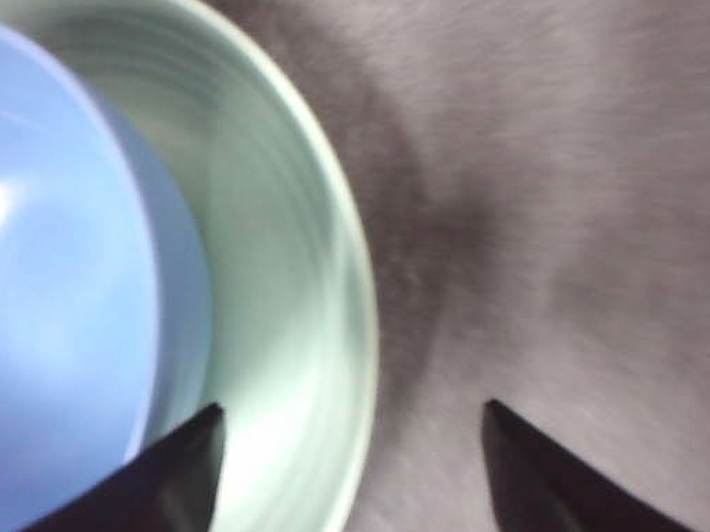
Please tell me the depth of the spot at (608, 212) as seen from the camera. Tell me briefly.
About 153 mm from the camera.
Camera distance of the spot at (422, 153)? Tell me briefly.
Roughly 166 mm.
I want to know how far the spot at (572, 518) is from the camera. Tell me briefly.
I'd say 82 mm.
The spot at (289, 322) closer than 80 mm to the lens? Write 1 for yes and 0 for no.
0
